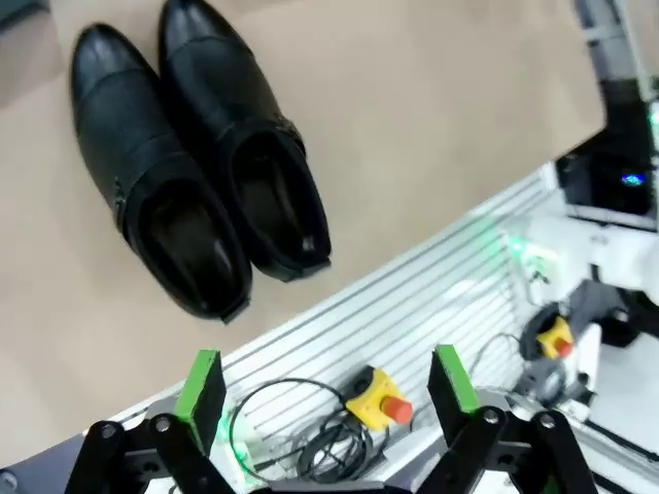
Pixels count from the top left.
The distance from the camera to the yellow stop button at column 376, row 395 comes out to 54.5 cm.
The point at column 559, row 279 appears at a camera distance of 67.7 cm.
The distance of the point at column 462, row 91 from the yellow stop button at column 376, row 395 is about 45.5 cm.
